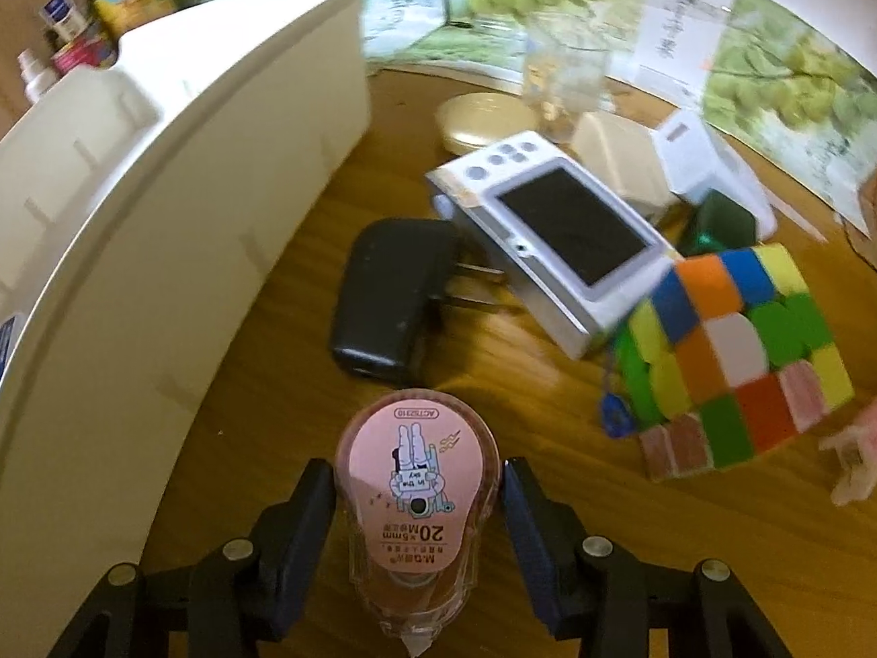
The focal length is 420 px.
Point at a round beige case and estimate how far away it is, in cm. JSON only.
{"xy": [480, 121], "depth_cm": 17.0}
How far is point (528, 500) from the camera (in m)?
0.090
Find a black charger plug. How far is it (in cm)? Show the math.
Pixel: (392, 296)
Edge pixels: (334, 361), (461, 236)
Apparent span = sqrt((461 - 334)^2 + (361 - 236)^2) = 178 px
True span ≈ 5.9 cm
Depth = focal length * true span / apparent span = 420 * 5.9 / 178 = 13.9 cm
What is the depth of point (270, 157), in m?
0.128
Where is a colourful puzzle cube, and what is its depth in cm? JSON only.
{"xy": [734, 357], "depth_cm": 7.9}
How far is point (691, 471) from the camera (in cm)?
9.7
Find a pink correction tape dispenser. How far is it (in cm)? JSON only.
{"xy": [416, 504], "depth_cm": 9.7}
